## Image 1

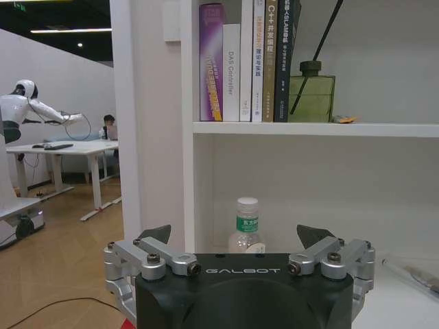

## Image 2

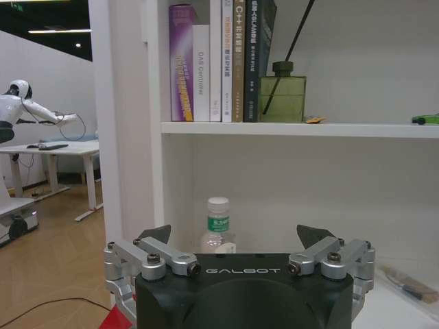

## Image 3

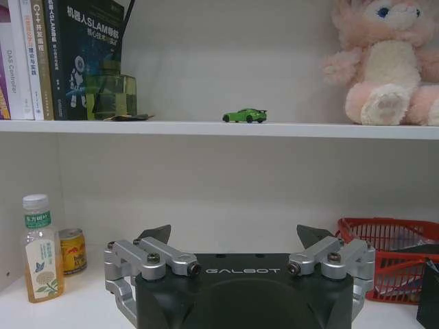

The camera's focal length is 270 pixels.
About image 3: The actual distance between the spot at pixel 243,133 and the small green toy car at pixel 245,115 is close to 63 millimetres.
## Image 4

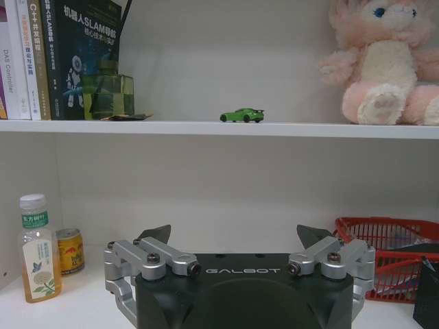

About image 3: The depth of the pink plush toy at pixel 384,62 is 474 millimetres.
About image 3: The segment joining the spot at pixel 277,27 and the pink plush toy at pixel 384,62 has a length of 240 millimetres.
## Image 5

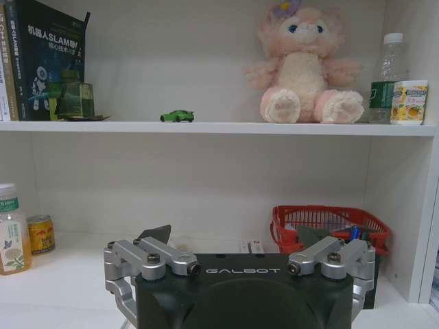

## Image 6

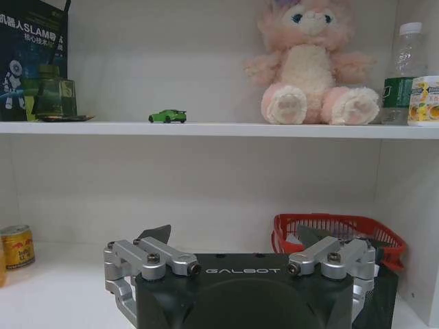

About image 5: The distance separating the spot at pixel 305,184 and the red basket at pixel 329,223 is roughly 128 millimetres.
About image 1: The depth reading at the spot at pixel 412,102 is 620 millimetres.
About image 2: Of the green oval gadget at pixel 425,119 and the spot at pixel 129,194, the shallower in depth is the green oval gadget at pixel 425,119.
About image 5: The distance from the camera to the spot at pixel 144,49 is 713 millimetres.
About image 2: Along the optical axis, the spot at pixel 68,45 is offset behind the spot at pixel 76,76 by 903 millimetres.
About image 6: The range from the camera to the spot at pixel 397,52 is 491 millimetres.
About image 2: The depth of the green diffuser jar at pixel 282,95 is 528 millimetres.
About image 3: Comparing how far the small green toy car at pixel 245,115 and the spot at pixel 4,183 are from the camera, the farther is the spot at pixel 4,183.
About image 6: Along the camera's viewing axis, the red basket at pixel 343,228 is 679 millimetres out.
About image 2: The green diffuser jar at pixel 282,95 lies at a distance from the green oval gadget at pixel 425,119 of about 252 millimetres.
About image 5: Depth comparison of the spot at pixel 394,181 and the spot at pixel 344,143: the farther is the spot at pixel 344,143.
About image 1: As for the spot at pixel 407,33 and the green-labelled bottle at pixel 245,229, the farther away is the spot at pixel 407,33.
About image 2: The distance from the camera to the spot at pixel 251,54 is 464 millimetres.
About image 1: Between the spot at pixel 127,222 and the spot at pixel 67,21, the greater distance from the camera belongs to the spot at pixel 67,21.
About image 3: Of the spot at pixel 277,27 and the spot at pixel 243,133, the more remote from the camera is the spot at pixel 277,27.
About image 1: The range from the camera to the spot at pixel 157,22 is 665 millimetres.
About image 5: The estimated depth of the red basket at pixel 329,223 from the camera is 742 millimetres.
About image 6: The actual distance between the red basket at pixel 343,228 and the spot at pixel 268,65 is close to 443 millimetres.
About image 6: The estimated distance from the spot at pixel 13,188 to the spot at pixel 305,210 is 792 millimetres.
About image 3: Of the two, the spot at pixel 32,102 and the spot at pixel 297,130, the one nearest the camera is the spot at pixel 297,130.
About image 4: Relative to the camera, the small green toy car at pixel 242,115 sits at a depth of 464 millimetres.
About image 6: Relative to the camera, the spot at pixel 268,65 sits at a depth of 514 millimetres.
